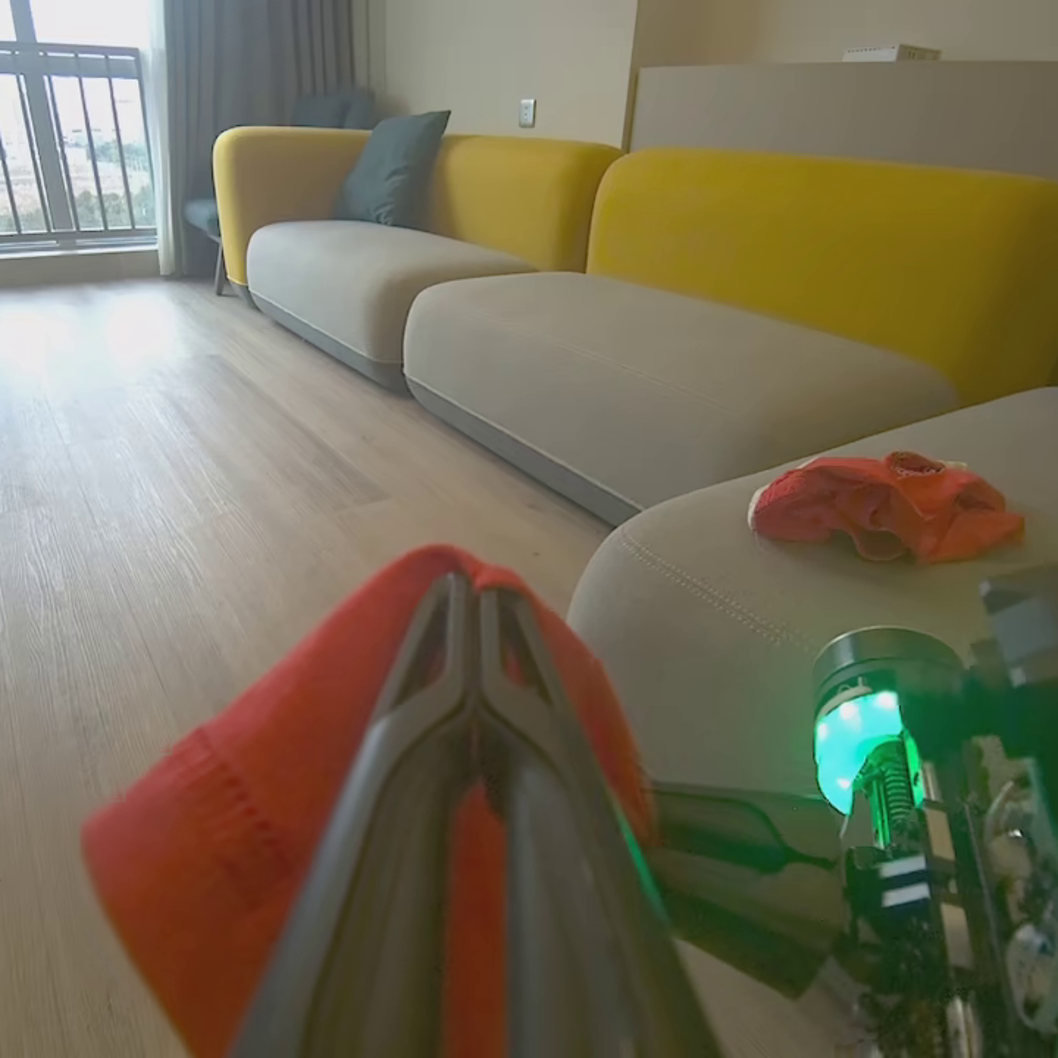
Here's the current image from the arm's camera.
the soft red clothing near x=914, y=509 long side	24.1 cm
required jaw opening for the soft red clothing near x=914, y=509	9.2 cm
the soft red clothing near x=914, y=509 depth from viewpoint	60.7 cm
